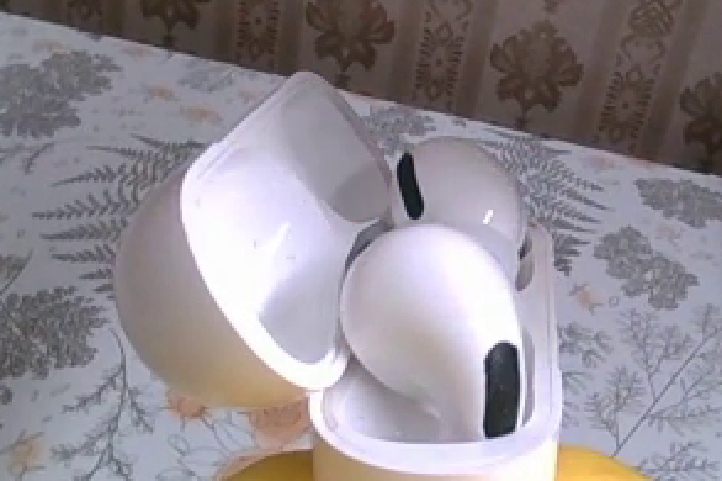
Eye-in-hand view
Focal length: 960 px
From the white earbud at [429, 309], in which camera directions and by how much does the charging case at [301, 183] lie? Left/right, up/down, forward/back please. In m, please. No need to be exact.
=> Left by 0.01 m, then up by 0.01 m, then forward by 0.02 m.
Is the white earbud wider than 0.03 m across?
A) Yes
B) No
=> B)
